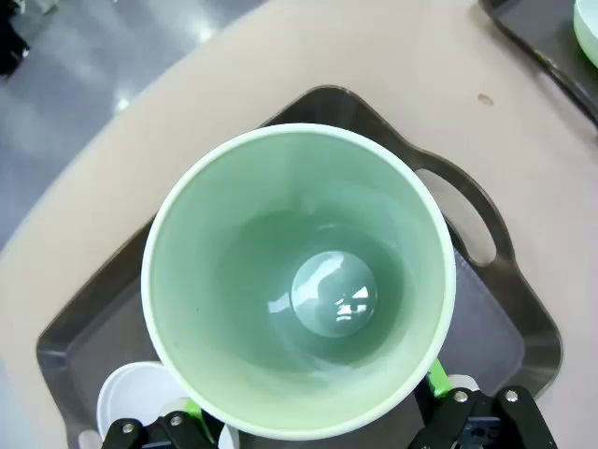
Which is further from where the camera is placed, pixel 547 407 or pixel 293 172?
pixel 547 407

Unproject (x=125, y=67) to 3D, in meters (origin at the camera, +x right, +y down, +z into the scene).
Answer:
(-0.822, -0.801, 1.387)

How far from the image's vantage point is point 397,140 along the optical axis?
0.262m

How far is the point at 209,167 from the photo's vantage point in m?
0.091

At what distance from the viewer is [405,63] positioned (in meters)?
0.282

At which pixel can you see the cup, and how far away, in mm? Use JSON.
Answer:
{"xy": [299, 281], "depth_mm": 190}

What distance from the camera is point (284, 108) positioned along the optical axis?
263mm

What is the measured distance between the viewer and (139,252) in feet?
0.860

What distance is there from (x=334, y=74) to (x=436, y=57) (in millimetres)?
107

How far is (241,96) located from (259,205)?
20.5 cm

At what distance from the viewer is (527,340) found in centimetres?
22.2

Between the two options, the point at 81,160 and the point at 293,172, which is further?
the point at 81,160

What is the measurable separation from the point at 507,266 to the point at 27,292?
1.491 ft

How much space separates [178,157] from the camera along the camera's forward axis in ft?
0.916

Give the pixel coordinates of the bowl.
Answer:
(139, 398)

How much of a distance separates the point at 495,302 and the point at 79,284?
356 mm

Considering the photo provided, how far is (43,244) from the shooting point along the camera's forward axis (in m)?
0.280

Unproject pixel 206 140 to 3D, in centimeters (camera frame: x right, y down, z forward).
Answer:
(-7.6, -7.9, 28.0)

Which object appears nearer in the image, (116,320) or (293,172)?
(293,172)
